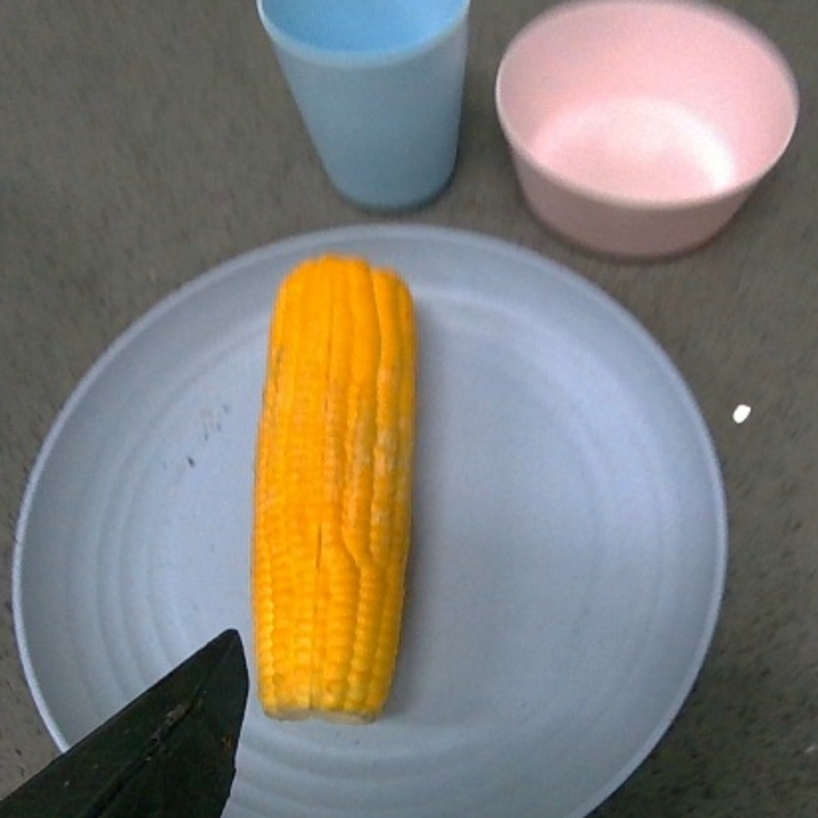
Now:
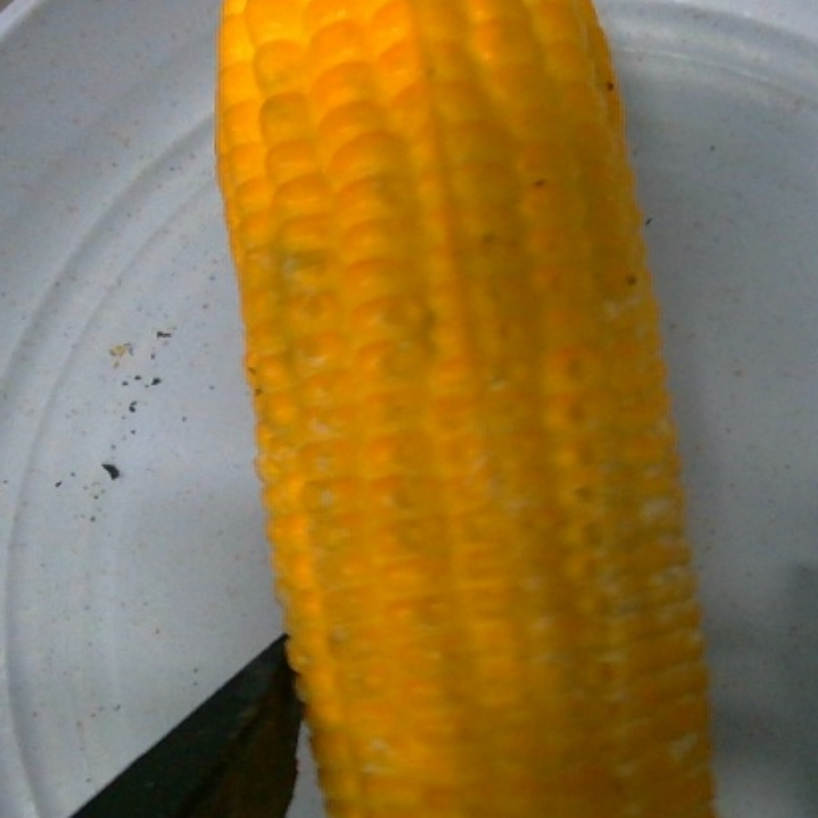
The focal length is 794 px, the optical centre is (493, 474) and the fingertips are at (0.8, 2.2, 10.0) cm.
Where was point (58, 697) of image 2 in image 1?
[142, 557]
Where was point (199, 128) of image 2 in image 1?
[258, 329]
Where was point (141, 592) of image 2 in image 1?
[192, 512]
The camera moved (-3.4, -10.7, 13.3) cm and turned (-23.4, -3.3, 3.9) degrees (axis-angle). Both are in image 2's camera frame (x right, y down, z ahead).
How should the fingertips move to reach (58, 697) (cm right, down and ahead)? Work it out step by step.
Same point in image 1: (142, 557)
Lens distortion: small
Without the rotation = (142, 557) rotated by (23.4, 3.3, -3.9) degrees = (180, 250)
Disparity in y = 250 − 697 = -447 px
Pixels from centre = 250 − 474 = -224 px
Depth = (focal length × move down − pixels from centre × move ahead) / disparity = (794 × (-10.7) − (-224) × 13.3) / (-447) = (-8495.8 − (-2979.2)) / (-447) = -5516.6 / (-447) = 12.3 cm
Right of the camera = (x − centre x) × depth / focal length = (58 − 493) × 12.3 / 794 = -6.7 cm
Down from the camera = (y − centre y) × depth / focal length = (697 − 474) × 12.3 / 794 = 3.5 cm
Offset = (right, down, depth) − fingertips = (-6.7, 3.5, 12.3) − (0.8, 2.2, 10.0) = (-7.5, 1.3, 2.3) cm
If I closed now, would that point be between the fingertips? no
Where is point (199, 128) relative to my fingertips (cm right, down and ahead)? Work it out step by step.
Same point in image 1: (258, 329)
Lens distortion: small
Without the rotation = (258, 329) rotated by (23.4, 3.3, -3.9) degrees = (248, -31)
Disparity in y = -31 − 128 = -159 px
Pixels from centre = -31 − 474 = -505 px
Depth = (focal length × move down − pixels from centre × move ahead) / disparity = (794 × (-10.7) − (-505) × 13.3) / (-159) = (-8495.8 − (-6716.5)) / (-159) = -1779.3 / (-159) = 11.2 cm
Right of the camera = (x − centre x) × depth / focal length = (199 − 493) × 11.2 / 794 = -4.1 cm
Down from the camera = (y − centre y) × depth / focal length = (128 − 474) × 11.2 / 794 = -4.9 cm
Offset = (right, down, depth) − fingertips = (-4.1, -4.9, 11.2) − (0.8, 2.2, 10.0) = (-4.9, -7.1, 1.2) cm
If I closed now, would that point be between the fingertips? no
